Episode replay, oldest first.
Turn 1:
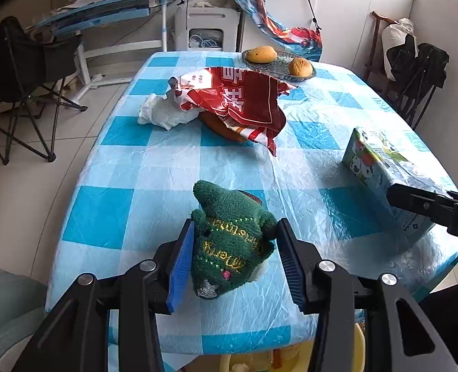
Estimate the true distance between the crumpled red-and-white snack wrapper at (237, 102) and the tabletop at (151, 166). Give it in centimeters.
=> 10.8 cm
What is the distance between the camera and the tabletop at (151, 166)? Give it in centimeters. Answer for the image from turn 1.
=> 19.0 cm
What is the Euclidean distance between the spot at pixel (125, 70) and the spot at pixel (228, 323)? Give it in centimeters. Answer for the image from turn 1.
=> 163.9 cm
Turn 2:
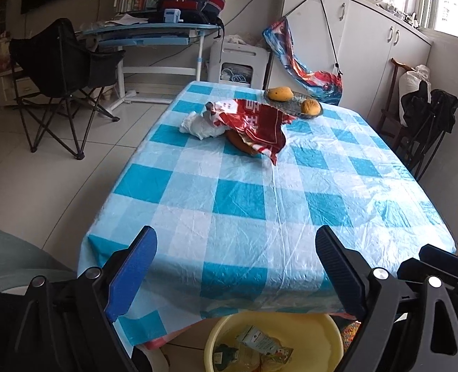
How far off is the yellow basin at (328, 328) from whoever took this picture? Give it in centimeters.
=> 28.2 cm
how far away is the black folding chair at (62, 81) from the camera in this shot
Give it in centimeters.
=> 61.3 cm
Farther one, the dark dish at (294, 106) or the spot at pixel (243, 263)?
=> the dark dish at (294, 106)
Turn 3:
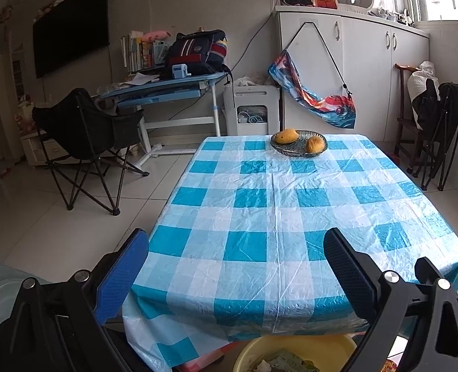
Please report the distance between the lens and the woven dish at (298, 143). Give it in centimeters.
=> 55.1 cm
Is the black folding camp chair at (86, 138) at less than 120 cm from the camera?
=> yes
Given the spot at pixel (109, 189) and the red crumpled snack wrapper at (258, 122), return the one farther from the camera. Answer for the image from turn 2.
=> the spot at pixel (109, 189)
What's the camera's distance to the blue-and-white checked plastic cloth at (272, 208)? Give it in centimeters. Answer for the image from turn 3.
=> 34.3 cm
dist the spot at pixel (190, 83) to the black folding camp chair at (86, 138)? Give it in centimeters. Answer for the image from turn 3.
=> 64.8 cm
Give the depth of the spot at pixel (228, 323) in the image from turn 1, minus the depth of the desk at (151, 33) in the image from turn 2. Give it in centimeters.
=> -79.8 cm
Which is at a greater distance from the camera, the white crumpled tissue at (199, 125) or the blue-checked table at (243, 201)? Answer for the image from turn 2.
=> the white crumpled tissue
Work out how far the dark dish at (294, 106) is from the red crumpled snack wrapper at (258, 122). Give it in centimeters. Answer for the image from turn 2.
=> 22.2 cm
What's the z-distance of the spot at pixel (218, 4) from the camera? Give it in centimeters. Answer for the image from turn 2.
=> 83.8 cm
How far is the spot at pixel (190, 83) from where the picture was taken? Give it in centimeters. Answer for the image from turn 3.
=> 113.4 cm
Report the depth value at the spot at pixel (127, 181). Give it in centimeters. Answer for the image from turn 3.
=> 133.8 cm
